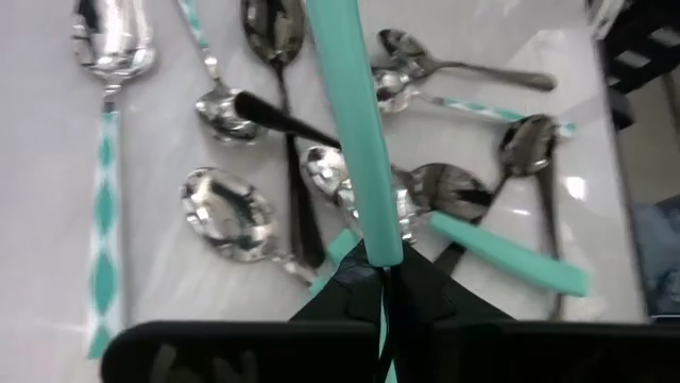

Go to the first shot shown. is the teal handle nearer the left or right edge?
right

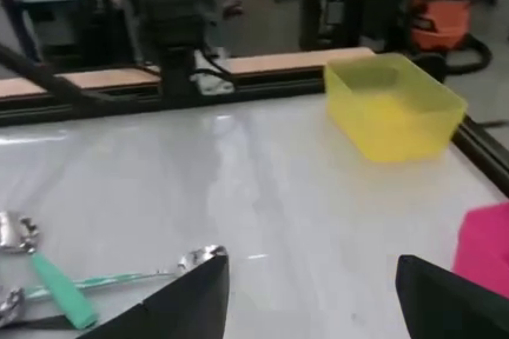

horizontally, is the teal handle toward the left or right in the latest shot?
left

